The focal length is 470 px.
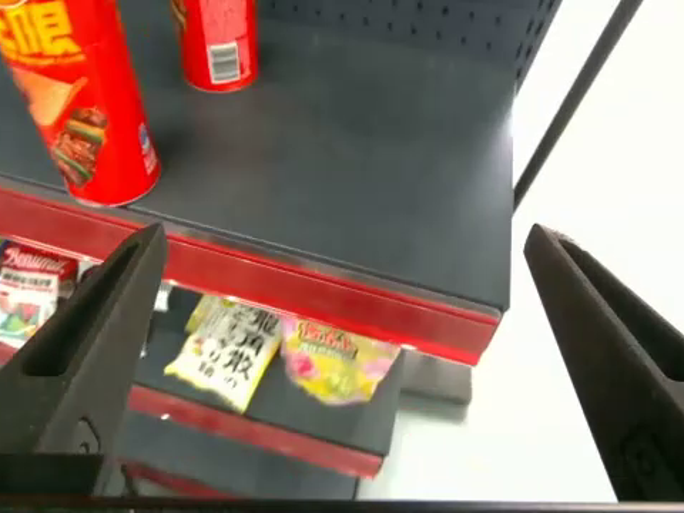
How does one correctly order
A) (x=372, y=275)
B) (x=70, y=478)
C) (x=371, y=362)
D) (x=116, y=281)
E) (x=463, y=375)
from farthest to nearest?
(x=463, y=375) > (x=371, y=362) > (x=372, y=275) > (x=116, y=281) > (x=70, y=478)

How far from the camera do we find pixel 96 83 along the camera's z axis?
241mm

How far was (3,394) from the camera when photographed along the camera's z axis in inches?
2.69

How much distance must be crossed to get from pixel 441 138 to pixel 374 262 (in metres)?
0.143

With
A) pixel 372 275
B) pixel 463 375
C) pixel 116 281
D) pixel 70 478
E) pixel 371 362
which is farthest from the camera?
pixel 463 375

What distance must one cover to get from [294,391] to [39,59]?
1.762ft

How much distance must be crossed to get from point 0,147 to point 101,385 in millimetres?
346

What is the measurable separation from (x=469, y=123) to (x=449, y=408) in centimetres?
98.4

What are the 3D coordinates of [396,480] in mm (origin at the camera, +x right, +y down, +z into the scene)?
(128, 535, 1121)

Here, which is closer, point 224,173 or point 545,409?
point 224,173

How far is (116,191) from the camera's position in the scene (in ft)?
0.977

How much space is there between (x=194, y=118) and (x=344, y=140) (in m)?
0.123

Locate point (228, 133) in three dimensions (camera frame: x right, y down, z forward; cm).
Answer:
(-9.1, -9.8, 36.7)

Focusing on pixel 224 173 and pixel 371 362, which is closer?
pixel 224 173

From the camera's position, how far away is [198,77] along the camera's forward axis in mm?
385

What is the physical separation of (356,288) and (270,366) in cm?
42.0

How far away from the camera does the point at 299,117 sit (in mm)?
386

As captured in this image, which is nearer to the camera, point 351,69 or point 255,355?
point 351,69

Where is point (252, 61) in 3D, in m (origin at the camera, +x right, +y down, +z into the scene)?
(-0.077, -0.166, 0.395)

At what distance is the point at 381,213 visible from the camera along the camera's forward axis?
0.330 meters

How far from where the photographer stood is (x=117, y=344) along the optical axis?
9.0cm

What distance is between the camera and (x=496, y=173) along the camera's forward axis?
368 millimetres

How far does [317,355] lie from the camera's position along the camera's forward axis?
0.601 metres
